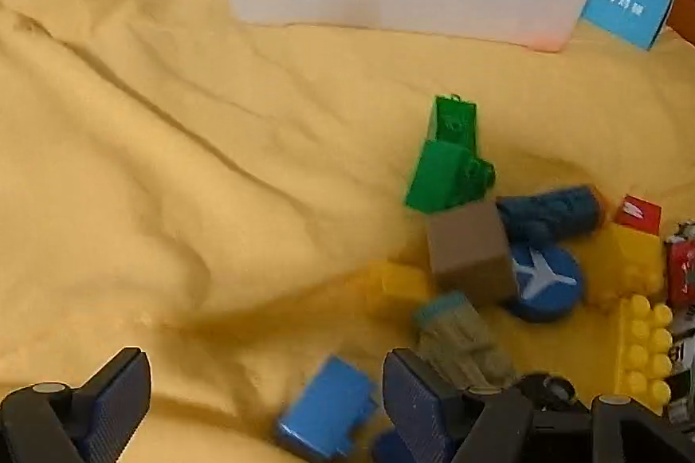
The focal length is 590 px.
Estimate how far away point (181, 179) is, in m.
0.26
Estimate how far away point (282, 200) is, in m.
0.26
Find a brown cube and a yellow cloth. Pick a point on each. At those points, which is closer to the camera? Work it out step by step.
Brown cube: pixel (472, 251), depth ≈ 21.4 cm
Yellow cloth: pixel (76, 171), depth ≈ 25.6 cm
Depths: 21.4 < 25.6
Closer: brown cube
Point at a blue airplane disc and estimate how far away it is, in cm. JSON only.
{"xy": [543, 283], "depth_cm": 22.7}
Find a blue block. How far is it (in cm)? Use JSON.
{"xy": [327, 418], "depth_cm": 18.1}
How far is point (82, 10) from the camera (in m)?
0.34
